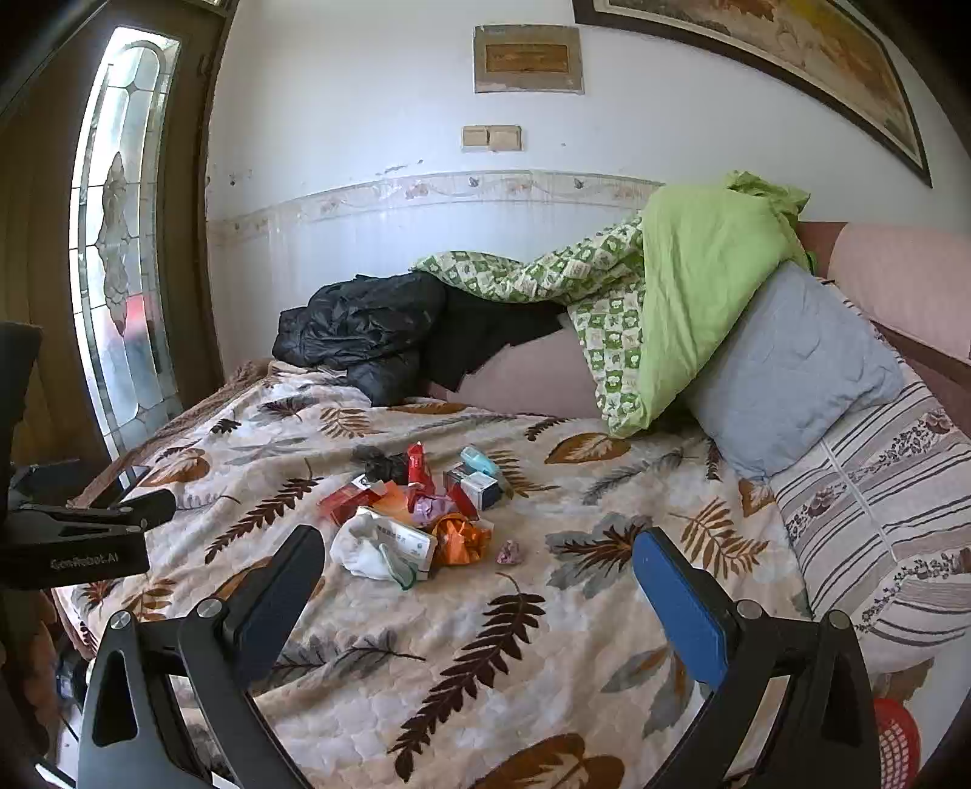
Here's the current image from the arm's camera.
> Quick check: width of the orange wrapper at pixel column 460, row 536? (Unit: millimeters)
about 63 mm
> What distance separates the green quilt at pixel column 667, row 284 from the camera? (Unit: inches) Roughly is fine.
about 22 in
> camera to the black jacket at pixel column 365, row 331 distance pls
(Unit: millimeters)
about 806 mm
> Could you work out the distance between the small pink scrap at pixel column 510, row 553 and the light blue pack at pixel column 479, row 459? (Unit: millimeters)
about 161 mm
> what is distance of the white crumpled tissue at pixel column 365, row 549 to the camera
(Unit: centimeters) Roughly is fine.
about 35 cm
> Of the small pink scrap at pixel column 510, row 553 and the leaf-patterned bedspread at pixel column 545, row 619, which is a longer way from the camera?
the small pink scrap
